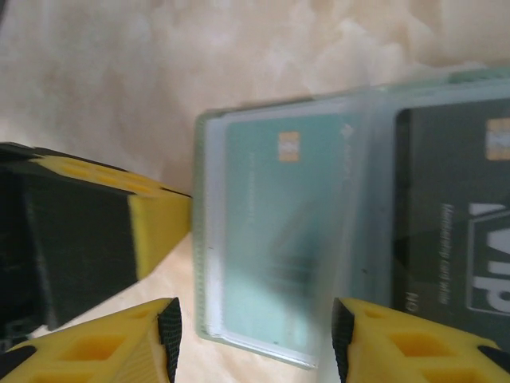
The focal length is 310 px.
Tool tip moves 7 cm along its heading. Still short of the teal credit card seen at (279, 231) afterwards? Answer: no
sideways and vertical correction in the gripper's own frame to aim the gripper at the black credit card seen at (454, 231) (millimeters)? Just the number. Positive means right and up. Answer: (+57, +24)
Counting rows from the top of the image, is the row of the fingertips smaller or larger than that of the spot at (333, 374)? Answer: smaller
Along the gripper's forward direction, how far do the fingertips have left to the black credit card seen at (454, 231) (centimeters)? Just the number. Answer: 0.7
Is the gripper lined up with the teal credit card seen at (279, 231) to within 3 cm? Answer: yes
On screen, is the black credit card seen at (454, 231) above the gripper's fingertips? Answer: yes
